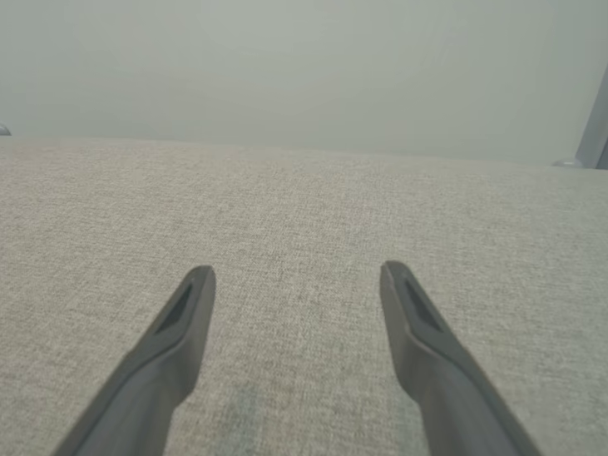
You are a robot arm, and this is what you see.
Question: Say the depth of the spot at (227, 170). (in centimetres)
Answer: approximately 26.5 cm

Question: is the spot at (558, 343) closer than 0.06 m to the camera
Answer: no

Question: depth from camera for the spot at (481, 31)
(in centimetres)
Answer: approximately 47.8 cm

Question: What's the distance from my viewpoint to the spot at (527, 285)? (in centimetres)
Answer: approximately 15.9 cm

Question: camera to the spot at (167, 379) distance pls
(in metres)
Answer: approximately 0.079 m

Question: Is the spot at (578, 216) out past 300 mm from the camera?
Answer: no

